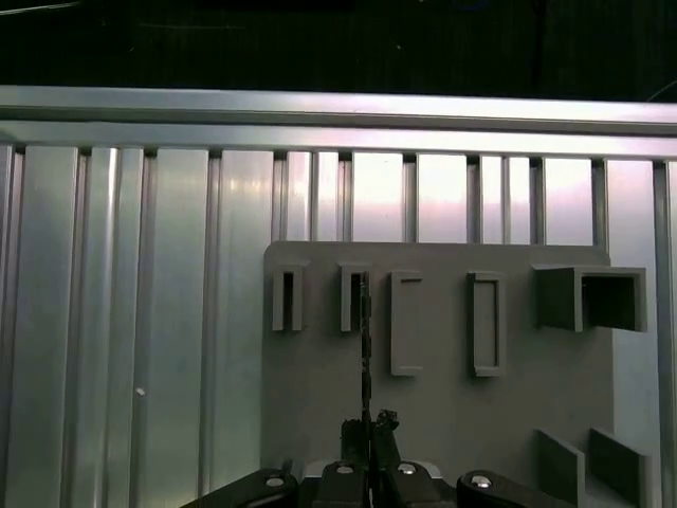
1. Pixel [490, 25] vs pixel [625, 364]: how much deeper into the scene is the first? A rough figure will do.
84 centimeters
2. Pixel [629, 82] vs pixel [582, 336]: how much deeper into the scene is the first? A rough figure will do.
86 centimeters
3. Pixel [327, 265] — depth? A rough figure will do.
25 centimeters
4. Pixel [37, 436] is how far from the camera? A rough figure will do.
24 centimeters
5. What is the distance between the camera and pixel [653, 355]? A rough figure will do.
26 centimeters
